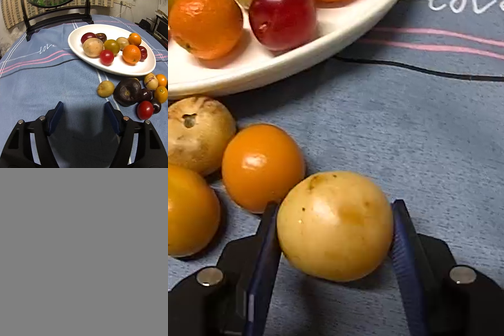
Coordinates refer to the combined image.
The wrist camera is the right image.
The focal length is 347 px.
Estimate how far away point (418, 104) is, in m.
0.170
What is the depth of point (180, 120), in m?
0.150
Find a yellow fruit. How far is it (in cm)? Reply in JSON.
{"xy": [336, 226], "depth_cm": 9.5}
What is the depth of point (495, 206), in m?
0.133
